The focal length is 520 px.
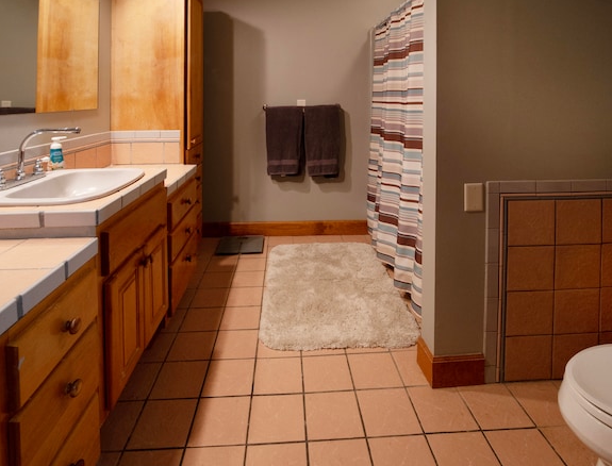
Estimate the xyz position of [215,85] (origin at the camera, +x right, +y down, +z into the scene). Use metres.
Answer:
(-0.76, -1.23, 4.39)

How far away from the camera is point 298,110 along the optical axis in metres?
4.36

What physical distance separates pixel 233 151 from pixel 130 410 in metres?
2.89

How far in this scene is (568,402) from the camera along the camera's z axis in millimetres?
1229

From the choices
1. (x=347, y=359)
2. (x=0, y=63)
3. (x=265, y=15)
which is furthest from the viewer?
(x=265, y=15)

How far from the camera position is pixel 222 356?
7.70ft

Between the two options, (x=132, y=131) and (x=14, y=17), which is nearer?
(x=14, y=17)

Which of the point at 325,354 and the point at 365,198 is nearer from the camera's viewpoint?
the point at 325,354

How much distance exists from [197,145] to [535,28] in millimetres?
2541

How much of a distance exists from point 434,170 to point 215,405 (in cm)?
119

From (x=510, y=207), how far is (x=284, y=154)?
268cm

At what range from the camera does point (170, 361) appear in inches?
91.0

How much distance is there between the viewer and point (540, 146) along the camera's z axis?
6.40 ft

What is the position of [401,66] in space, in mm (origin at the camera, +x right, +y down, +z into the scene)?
(598, -1040, 3273)

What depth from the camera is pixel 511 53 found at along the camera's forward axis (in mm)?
1909

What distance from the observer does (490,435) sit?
1.76 meters

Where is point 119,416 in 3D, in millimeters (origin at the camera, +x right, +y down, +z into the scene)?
(-670, 660, 1888)

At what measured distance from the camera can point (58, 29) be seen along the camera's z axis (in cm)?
244

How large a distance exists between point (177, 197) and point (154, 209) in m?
0.51

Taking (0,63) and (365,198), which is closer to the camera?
(0,63)

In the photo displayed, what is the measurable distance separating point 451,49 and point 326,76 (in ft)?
8.68

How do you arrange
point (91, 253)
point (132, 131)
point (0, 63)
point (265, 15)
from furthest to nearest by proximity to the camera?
1. point (265, 15)
2. point (132, 131)
3. point (0, 63)
4. point (91, 253)

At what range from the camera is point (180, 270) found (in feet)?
9.04
